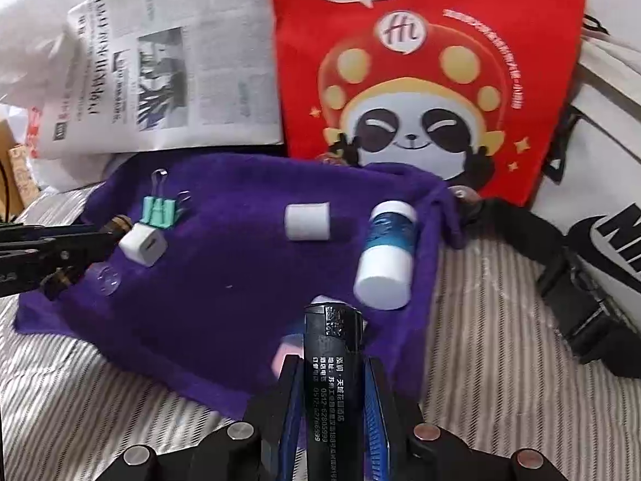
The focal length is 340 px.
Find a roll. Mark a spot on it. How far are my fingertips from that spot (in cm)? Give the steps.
Where the fingertips would meet: at (336, 372), depth ≈ 12.9 cm
Roll: at (308, 221), depth ≈ 25.3 cm
Forward = object depth - fingertip depth = 25.3 - 12.9 = 12.4 cm
Right of the fingertips ≈ -2.0 cm
Down from the fingertips ≈ -7.9 cm
Distance = √(forward² + right² + down²) = √(12.4² + (-2.0)² + (-7.9)²) = 14.8 cm
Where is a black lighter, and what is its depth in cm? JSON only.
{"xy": [334, 402], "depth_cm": 10.9}
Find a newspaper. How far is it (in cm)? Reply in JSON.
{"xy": [183, 80], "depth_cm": 26.3}
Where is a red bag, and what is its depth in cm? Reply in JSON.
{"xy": [427, 41], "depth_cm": 19.1}
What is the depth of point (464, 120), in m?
0.225
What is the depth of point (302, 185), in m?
0.293
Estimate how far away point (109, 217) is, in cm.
29.2
